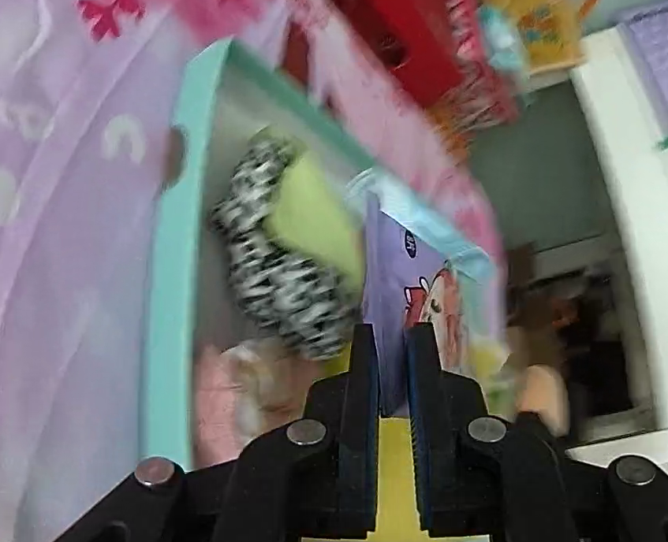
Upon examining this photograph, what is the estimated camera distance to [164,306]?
0.16 m

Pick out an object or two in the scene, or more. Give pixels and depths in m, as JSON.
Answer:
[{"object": "spotted cloth", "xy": [270, 255], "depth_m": 0.184}]

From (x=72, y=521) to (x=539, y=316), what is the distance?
1.95m

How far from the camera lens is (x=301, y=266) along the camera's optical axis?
17.7 centimetres

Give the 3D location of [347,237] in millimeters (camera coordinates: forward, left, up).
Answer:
(206, -6, 14)

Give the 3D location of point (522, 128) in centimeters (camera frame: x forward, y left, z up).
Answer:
(107.0, -45.3, 34.1)

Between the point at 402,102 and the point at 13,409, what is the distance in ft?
1.39

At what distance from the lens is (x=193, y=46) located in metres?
0.21

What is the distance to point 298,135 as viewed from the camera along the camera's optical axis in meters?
0.26

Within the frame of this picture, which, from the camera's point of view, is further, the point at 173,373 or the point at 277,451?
the point at 173,373

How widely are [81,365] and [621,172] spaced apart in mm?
729

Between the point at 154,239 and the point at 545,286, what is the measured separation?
1.94 meters

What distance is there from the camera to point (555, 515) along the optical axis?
56 millimetres

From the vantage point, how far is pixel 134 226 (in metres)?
0.17

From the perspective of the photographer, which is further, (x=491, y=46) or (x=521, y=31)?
(x=521, y=31)

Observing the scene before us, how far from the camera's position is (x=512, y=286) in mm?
1662

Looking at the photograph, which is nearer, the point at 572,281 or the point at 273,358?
the point at 273,358

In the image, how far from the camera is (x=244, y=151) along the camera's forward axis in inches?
9.03
